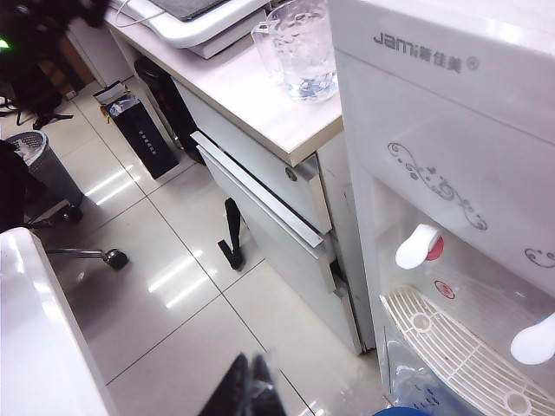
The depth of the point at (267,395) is 3 inches.
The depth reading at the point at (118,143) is 76 inches.
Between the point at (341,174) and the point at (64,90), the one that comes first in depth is the point at (341,174).
